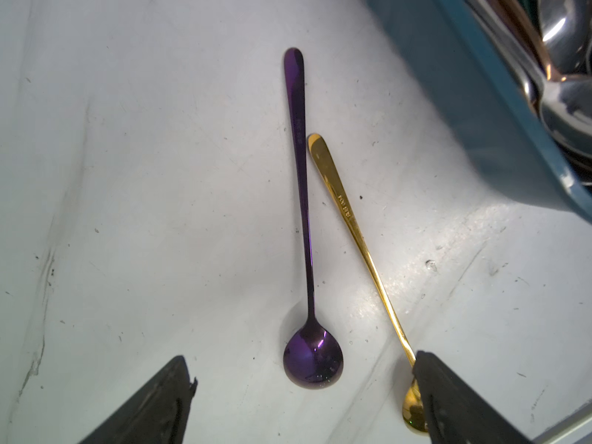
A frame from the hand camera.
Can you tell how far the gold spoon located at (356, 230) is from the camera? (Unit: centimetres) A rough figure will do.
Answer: 15 centimeters
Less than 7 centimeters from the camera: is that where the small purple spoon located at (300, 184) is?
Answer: No
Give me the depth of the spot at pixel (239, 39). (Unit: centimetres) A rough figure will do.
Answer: 15 centimeters
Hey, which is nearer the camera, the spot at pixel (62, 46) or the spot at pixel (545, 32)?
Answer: The spot at pixel (545, 32)
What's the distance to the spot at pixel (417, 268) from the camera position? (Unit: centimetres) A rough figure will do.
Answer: 16 centimeters
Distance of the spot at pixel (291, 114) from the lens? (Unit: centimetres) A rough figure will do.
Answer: 15 centimeters
